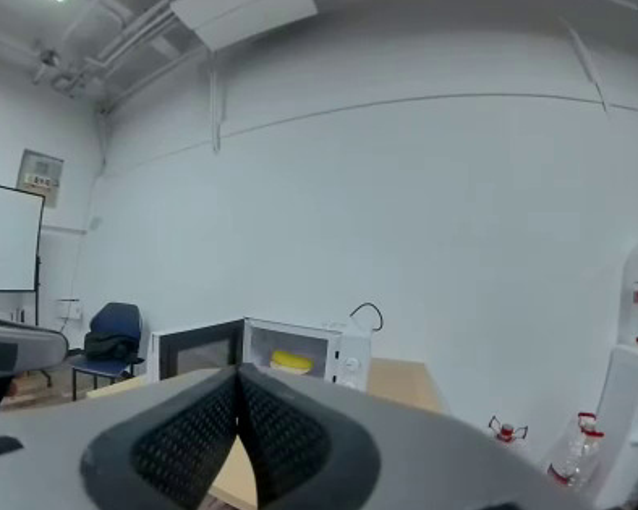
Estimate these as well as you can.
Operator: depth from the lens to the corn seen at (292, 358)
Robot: It's 0.827 meters away.
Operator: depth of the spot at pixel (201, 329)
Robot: It's 0.591 meters away.
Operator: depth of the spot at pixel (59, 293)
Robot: It's 1.473 meters away.
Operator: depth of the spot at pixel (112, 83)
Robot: It's 1.525 meters away.
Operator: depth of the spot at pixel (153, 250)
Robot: It's 1.557 meters away.
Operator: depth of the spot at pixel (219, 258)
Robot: It's 1.415 meters away.
